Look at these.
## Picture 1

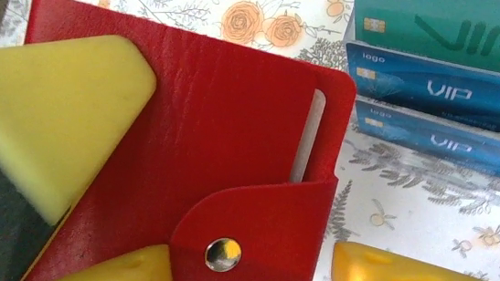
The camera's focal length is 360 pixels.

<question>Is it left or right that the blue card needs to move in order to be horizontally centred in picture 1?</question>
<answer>left</answer>
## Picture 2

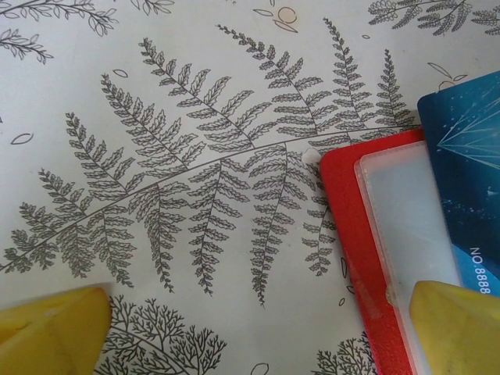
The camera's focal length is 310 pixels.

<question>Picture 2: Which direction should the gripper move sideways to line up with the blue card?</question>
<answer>right</answer>
